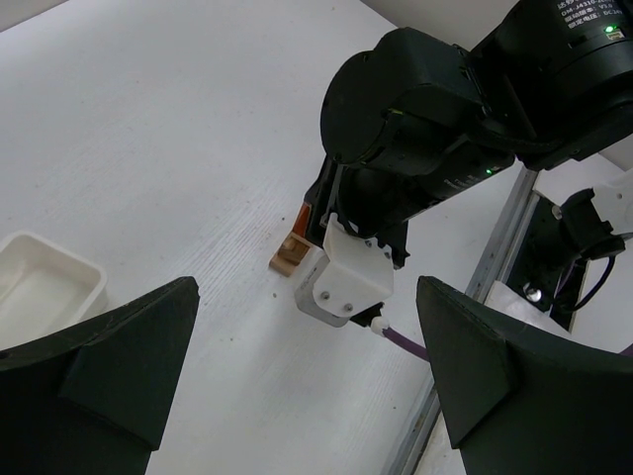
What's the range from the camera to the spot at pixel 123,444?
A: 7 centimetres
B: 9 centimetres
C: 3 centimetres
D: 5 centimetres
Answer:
B
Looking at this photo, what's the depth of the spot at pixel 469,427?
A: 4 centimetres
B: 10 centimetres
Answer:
B
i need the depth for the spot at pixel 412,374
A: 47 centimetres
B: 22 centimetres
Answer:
A
